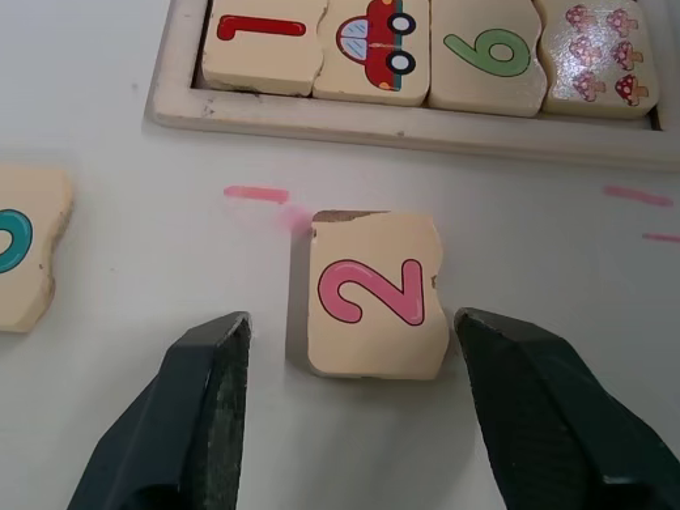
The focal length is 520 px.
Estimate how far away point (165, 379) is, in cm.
6.8
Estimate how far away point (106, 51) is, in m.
0.125
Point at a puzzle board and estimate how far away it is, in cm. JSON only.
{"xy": [657, 143], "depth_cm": 12.3}
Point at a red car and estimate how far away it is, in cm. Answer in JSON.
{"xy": [369, 39], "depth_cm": 12.5}
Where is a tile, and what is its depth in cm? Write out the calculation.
Location: (262, 49)
Edges: (208, 25), (316, 36)
Size in the image = sqrt((316 - 208)^2 + (36 - 25)^2) = 109 px
Actual size ≈ 2.6 cm
Depth = focal length * actual size / size in the image = 520 * 2.6 / 109 = 12.4 cm
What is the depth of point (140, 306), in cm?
10.4
